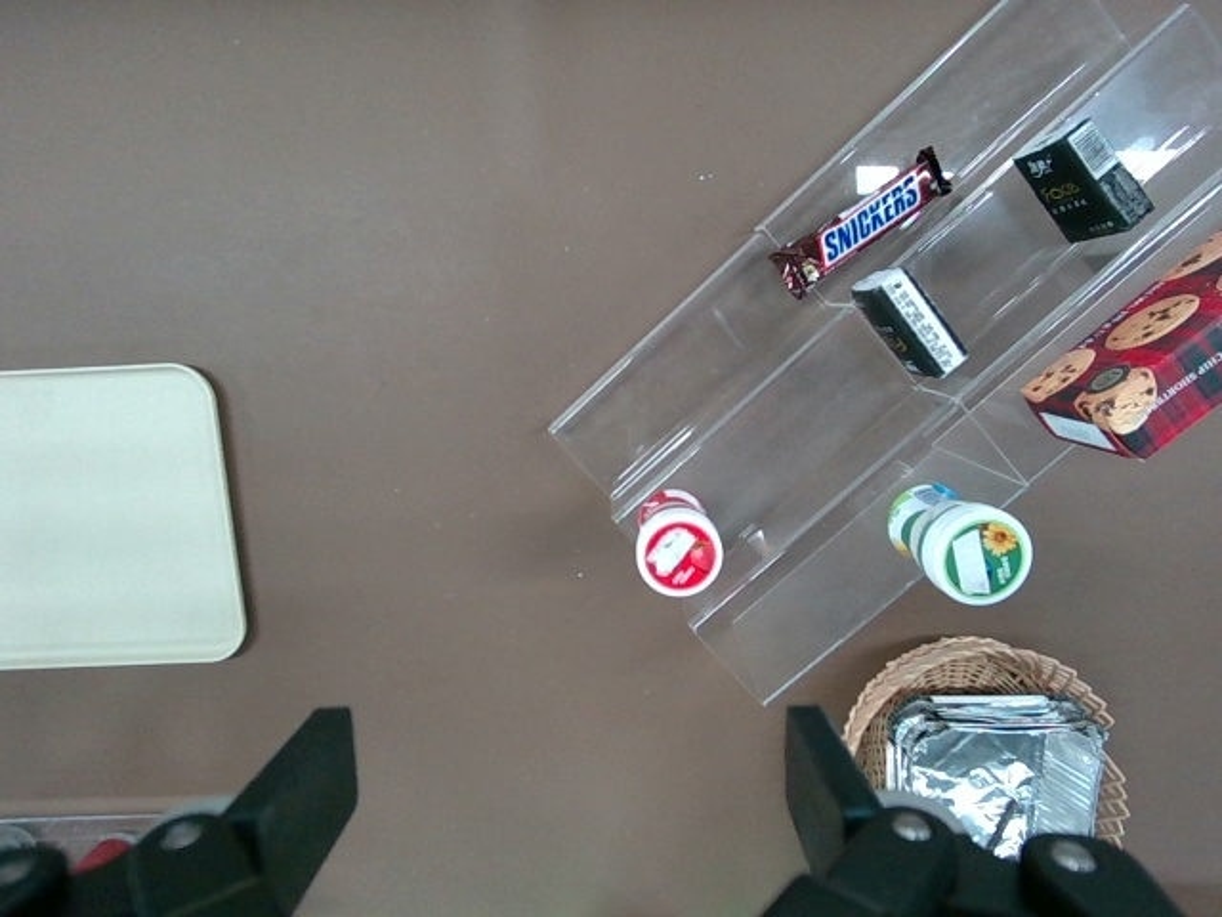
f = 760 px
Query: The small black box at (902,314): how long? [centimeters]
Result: 7.3
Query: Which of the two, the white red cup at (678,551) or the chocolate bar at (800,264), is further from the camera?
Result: chocolate bar
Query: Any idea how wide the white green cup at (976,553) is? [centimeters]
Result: 4.6
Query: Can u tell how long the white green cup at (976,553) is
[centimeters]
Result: 8.6
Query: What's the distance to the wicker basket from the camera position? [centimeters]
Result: 64.0
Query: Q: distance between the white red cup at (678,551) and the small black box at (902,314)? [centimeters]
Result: 18.6
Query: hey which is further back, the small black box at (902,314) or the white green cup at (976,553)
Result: small black box
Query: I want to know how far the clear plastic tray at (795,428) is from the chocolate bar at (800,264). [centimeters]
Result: 15.6
